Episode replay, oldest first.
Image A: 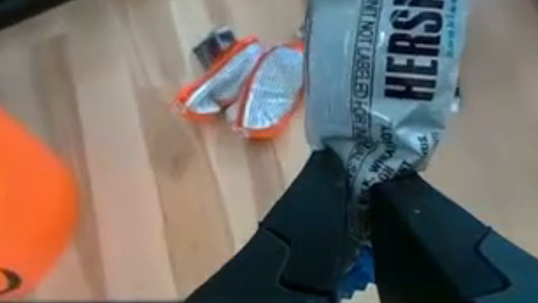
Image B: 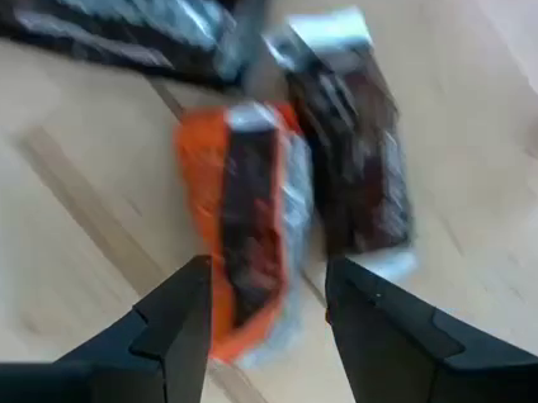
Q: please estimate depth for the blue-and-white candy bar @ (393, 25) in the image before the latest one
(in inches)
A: 3.8 inches.
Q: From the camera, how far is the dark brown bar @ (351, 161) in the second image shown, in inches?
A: 4.5 inches.
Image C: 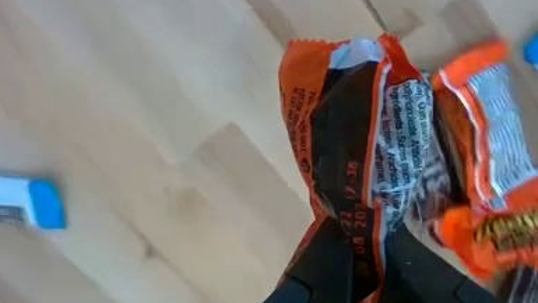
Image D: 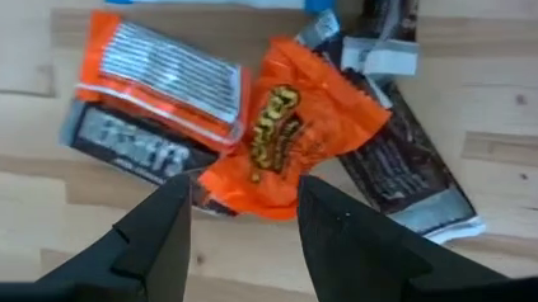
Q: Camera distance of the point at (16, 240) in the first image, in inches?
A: 13.5 inches.
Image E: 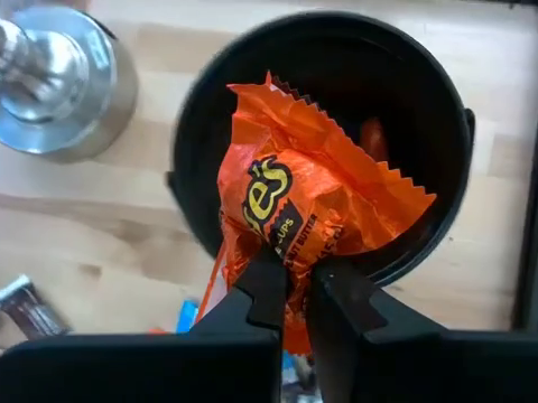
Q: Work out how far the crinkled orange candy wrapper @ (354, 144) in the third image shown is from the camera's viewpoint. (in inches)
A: 3.5 inches.
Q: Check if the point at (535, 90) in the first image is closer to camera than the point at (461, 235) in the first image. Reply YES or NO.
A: NO.
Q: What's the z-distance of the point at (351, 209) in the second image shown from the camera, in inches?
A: 4.5 inches.
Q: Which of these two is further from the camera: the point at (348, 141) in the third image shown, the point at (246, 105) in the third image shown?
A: The point at (246, 105) in the third image shown.
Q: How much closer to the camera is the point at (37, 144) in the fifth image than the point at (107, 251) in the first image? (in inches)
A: 4.1 inches.
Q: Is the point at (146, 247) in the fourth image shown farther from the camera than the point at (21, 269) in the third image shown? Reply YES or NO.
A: NO.
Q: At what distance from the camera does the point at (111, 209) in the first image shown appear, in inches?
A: 15.8 inches.
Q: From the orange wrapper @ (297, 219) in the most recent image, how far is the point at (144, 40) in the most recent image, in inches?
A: 11.8 inches.
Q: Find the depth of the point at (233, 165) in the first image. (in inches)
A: 15.2 inches.
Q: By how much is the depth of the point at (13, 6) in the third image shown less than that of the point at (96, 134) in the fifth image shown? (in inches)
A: 2.2 inches.
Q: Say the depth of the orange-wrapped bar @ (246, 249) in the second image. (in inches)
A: 4.2 inches.
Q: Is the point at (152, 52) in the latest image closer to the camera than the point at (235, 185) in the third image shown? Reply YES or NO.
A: NO.
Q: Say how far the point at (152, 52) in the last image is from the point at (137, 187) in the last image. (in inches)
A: 4.8 inches.
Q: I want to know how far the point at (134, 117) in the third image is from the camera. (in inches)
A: 9.7 inches.
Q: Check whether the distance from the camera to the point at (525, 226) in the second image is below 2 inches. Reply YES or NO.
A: NO.
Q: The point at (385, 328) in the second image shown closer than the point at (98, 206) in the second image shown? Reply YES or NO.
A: YES.
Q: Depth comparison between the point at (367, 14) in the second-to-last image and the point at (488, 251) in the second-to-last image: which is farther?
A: The point at (488, 251) in the second-to-last image.
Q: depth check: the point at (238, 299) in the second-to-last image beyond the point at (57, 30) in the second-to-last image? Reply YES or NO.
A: YES.
